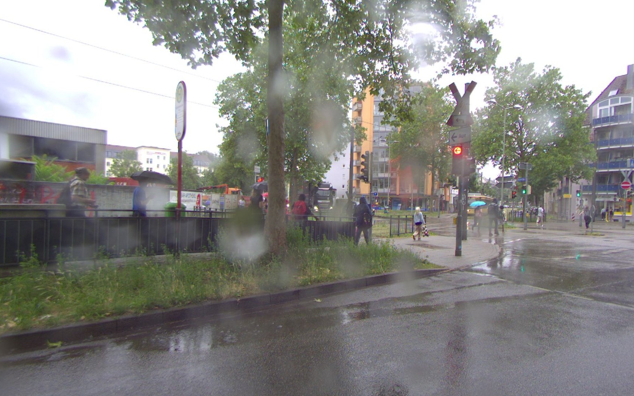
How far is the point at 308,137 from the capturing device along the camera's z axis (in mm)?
30702

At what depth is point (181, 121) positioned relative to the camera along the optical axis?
7.30 m

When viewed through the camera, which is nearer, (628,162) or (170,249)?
(170,249)

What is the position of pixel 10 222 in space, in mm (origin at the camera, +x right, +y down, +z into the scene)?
(-4764, 372, 5632)

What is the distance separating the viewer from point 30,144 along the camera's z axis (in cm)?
1864

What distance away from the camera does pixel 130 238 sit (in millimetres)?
6762

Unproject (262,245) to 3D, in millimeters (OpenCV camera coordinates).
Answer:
(-1030, 879, 6842)

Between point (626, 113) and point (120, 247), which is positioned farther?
point (626, 113)

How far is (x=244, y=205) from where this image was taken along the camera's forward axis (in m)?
9.52

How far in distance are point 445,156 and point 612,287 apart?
2842 cm

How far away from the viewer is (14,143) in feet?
70.2

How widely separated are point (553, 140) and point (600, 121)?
626 inches

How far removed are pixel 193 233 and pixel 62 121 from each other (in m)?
17.0

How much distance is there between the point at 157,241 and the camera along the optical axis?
7123 millimetres

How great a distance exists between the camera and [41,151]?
1926 cm

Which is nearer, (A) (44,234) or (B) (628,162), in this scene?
(A) (44,234)

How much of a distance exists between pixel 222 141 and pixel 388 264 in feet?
72.4

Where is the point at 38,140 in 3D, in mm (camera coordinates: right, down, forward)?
(-14524, -2866, 18923)

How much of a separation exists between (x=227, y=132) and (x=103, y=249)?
70.7ft

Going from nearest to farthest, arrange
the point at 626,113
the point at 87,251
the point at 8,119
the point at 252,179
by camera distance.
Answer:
the point at 87,251 → the point at 252,179 → the point at 8,119 → the point at 626,113

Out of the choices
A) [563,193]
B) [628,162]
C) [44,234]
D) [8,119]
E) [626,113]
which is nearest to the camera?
[44,234]

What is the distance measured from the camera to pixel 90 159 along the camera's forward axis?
20.6m

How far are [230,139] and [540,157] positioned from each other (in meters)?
28.2
